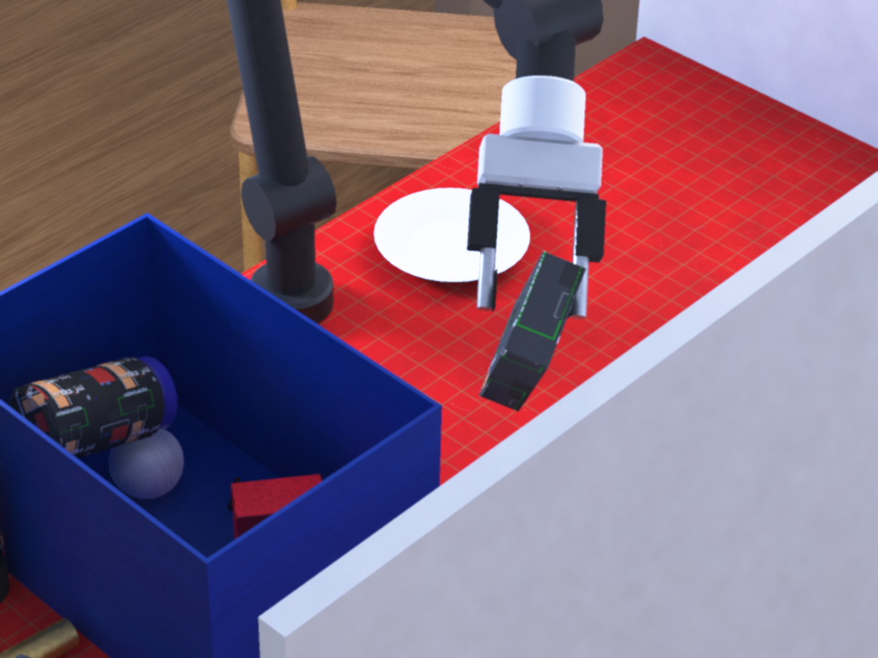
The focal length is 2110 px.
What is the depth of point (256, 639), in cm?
172.0
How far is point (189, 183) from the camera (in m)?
3.896
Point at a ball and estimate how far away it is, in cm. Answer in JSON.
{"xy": [147, 465], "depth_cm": 193.6}
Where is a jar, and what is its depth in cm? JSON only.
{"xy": [101, 405], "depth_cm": 186.1}
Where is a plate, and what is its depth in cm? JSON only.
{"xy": [440, 236], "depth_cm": 230.5}
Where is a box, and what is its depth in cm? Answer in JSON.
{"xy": [532, 331], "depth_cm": 170.6}
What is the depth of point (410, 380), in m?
2.124
